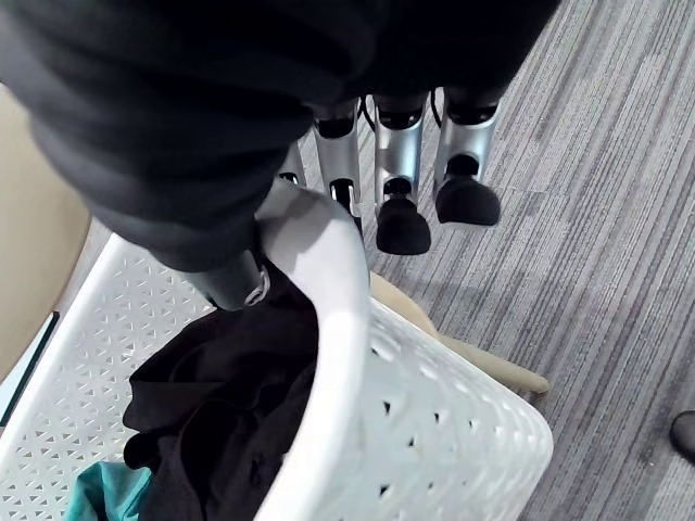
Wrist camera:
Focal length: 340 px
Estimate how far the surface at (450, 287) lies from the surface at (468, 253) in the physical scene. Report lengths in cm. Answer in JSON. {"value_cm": 6.5}
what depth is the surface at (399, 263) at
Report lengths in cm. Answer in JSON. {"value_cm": 66.0}
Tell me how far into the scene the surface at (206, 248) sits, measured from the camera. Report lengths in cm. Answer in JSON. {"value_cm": 7.4}
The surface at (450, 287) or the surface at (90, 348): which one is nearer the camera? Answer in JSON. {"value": "surface at (90, 348)"}
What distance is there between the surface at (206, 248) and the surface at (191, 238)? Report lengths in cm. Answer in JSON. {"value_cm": 0.5}
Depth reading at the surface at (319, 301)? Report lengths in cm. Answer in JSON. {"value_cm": 8.1}
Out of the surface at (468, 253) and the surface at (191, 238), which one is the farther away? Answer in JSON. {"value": "surface at (468, 253)"}
